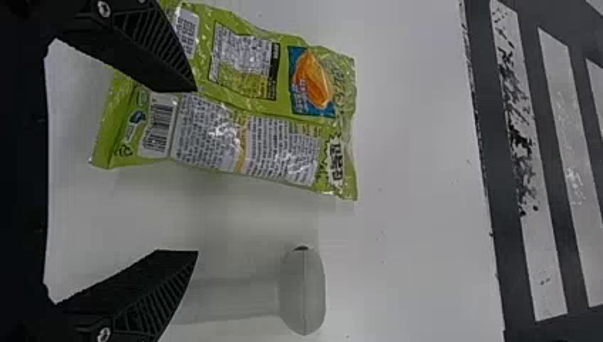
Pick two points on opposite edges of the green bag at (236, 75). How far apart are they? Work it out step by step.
Actual span ≈ 14.0 cm
Opposite edges: (224, 171), (244, 20)
Span in pixels = √((244 − 224)² + (171 − 20)²) = 152 px
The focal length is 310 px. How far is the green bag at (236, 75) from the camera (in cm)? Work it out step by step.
Distance from the camera = focal length × actual span ÷ span in pixels = 310 × 14.0 ÷ 152 = 28.6 cm
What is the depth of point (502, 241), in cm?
180.6
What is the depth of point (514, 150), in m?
2.060
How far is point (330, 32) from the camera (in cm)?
39.5
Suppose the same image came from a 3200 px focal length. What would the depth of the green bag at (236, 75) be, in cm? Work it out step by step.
Distance from the camera = focal length × actual span ÷ span in pixels = 3200 × 14.0 ÷ 152 = 294.7 cm
